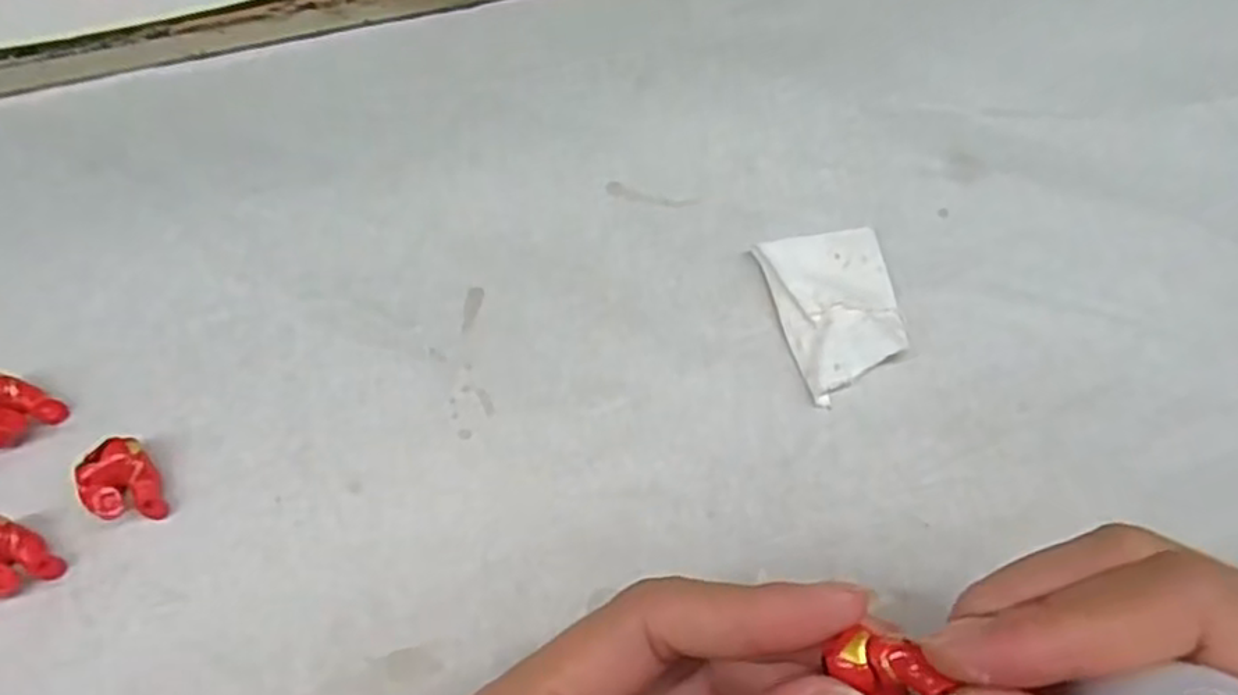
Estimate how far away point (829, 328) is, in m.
0.25
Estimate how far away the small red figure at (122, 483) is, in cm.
22.6
